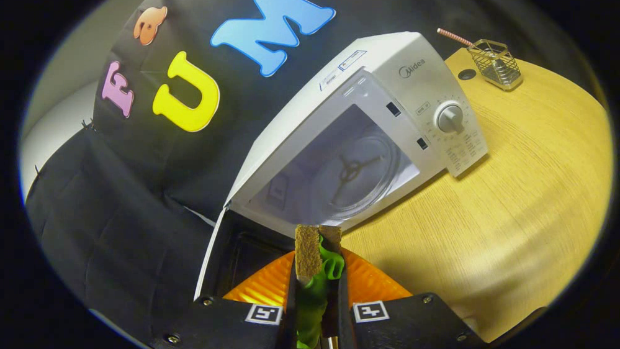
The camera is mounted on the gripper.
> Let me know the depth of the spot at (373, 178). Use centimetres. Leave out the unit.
35.1
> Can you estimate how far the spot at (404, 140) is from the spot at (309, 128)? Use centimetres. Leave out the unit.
13.0
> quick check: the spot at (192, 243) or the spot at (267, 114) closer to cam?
spot at (267, 114)
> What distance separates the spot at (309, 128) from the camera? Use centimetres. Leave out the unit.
23.9
